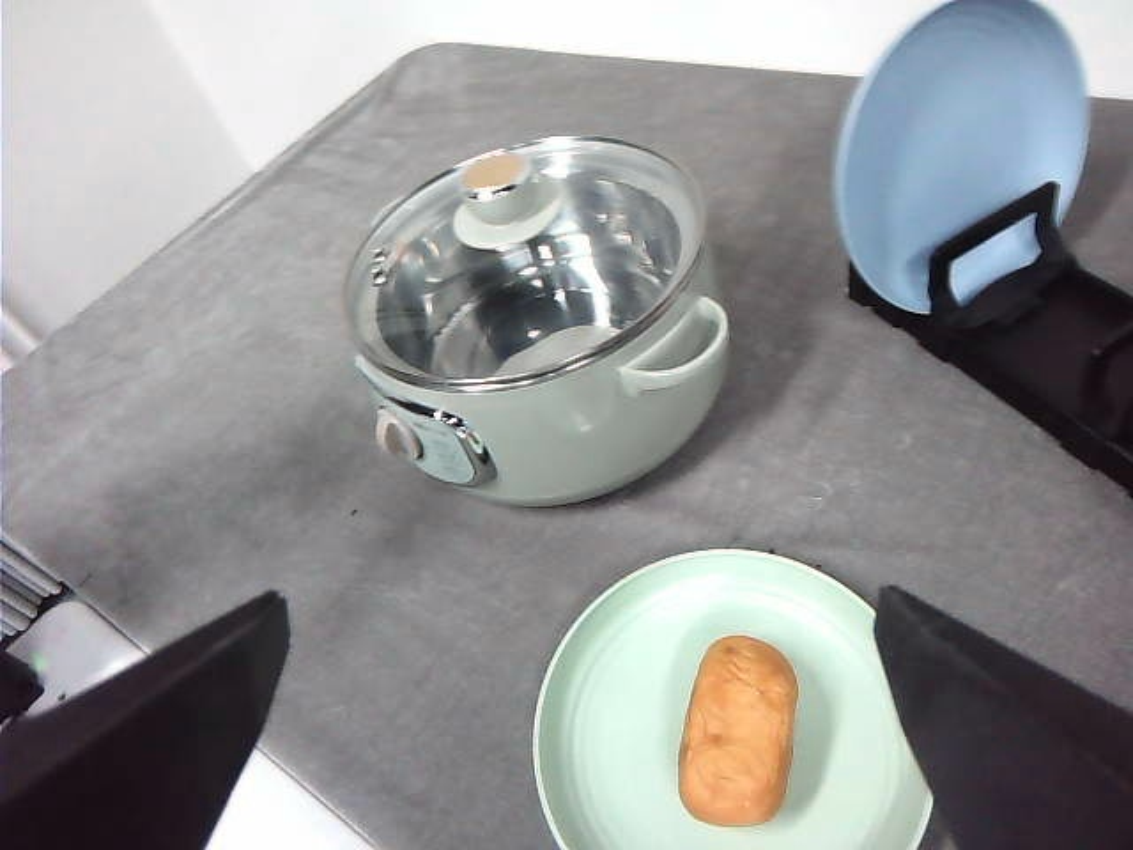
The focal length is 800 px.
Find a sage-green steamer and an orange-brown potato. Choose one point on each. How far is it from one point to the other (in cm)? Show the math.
Sage-green steamer: pixel (533, 319), depth ≈ 61.1 cm
Orange-brown potato: pixel (739, 730), depth ≈ 37.7 cm
Offset across the image ≈ 24.9 cm
Depth offset = 61.1 - 37.7 = 23.4 cm
Total distance = √(offset across the image² + depth offset²) = √(24.9² + 23.4²) = 34.2 cm
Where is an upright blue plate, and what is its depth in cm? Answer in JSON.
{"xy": [956, 144], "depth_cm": 53.8}
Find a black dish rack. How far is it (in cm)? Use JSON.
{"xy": [1045, 339], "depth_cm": 53.6}
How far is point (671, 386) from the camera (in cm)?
47.1
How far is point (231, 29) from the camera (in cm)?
134.1
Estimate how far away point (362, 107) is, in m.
1.015
